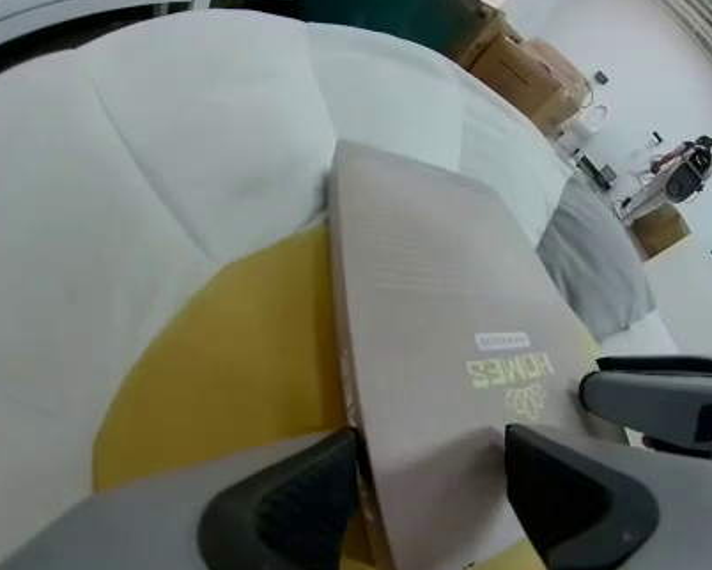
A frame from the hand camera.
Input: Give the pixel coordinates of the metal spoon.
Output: I can't tell, because I don't see any metal spoon.
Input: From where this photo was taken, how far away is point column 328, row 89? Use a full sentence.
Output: The distance between the camera and point column 328, row 89 comes out to 10.6 inches.
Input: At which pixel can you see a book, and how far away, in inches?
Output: column 433, row 330, 4.1 inches
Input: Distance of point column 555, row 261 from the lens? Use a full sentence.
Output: The distance between the camera and point column 555, row 261 comes out to 11.1 inches.
